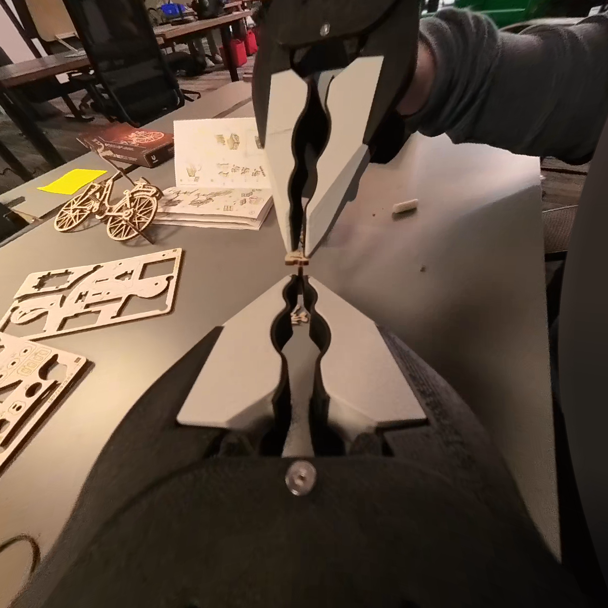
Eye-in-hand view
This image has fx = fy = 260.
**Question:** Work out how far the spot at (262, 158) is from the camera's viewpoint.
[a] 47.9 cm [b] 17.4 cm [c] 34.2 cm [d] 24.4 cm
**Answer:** [c]

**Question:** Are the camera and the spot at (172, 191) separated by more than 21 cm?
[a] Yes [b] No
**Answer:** [a]

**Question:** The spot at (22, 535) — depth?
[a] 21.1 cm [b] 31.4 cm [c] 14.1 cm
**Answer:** [c]

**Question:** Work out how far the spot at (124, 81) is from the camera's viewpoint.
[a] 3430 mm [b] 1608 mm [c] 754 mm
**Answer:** [b]

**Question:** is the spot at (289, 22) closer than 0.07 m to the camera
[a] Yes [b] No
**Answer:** [b]

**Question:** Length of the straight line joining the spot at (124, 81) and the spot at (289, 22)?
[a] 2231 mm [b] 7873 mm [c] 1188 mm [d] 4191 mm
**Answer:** [a]

